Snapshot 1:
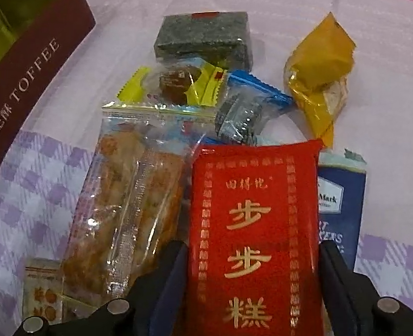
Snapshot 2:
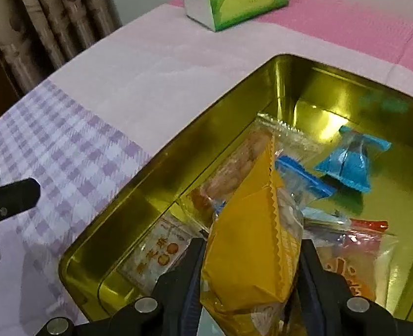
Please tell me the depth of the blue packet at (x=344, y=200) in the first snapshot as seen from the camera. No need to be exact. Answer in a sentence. The blue packet at (x=344, y=200) in the first snapshot is at a depth of 128 millimeters.
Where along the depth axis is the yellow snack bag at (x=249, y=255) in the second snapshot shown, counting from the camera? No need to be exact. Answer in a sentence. The yellow snack bag at (x=249, y=255) in the second snapshot shown sits 99 millimeters from the camera.
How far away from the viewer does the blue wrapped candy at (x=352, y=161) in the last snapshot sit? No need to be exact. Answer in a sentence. Seen from the camera, the blue wrapped candy at (x=352, y=161) in the last snapshot lies at a depth of 204 millimeters.
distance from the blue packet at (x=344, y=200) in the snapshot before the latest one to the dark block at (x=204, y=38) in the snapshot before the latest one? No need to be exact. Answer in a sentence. The actual distance between the blue packet at (x=344, y=200) in the snapshot before the latest one and the dark block at (x=204, y=38) in the snapshot before the latest one is close to 122 millimeters.
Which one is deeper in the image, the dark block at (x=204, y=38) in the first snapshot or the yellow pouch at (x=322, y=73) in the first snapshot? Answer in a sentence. When the yellow pouch at (x=322, y=73) in the first snapshot and the dark block at (x=204, y=38) in the first snapshot are compared by camera distance, the farther is the dark block.
